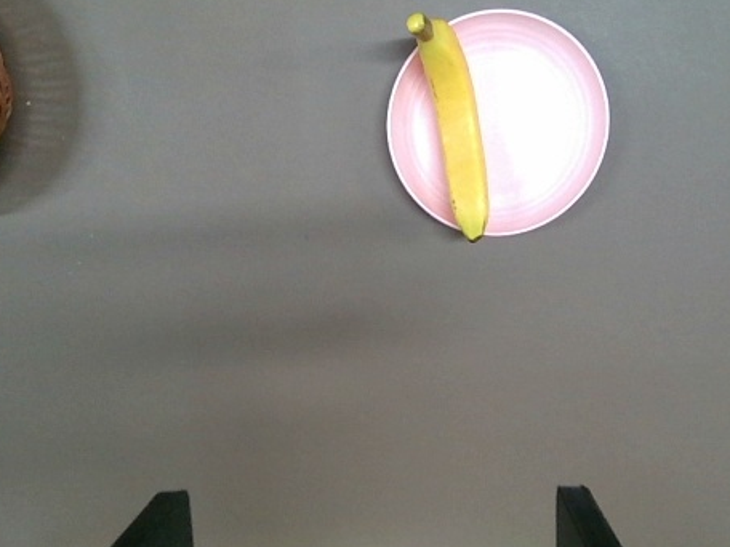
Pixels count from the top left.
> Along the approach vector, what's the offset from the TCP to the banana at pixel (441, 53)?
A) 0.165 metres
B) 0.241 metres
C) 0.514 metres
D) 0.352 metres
D) 0.352 metres
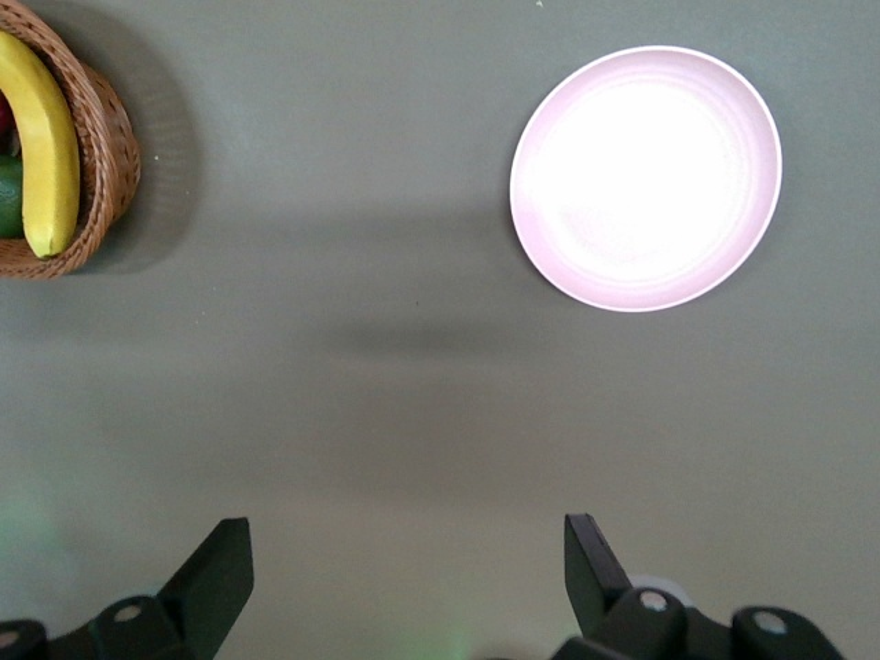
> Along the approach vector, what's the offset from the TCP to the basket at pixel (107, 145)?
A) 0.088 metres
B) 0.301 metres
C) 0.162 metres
B) 0.301 metres
